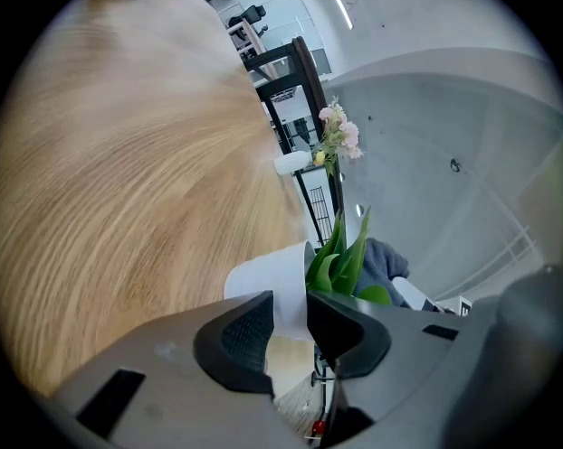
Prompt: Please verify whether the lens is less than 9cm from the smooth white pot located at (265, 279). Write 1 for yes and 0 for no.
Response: 0

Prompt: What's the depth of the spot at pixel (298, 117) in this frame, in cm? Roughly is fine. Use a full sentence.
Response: The camera sees the spot at pixel (298, 117) at a depth of 485cm.

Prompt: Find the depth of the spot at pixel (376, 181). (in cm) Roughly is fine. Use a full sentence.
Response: The spot at pixel (376, 181) appears at a camera distance of 398cm.

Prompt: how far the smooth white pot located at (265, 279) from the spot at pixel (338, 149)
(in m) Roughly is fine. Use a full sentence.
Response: The distance of the smooth white pot located at (265, 279) from the spot at pixel (338, 149) is about 0.44m.

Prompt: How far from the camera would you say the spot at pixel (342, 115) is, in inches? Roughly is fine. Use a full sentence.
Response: The estimated depth of the spot at pixel (342, 115) from the camera is 12in.

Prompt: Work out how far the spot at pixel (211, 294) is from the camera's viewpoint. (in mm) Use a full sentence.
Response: The distance from the camera to the spot at pixel (211, 294) is 120mm.

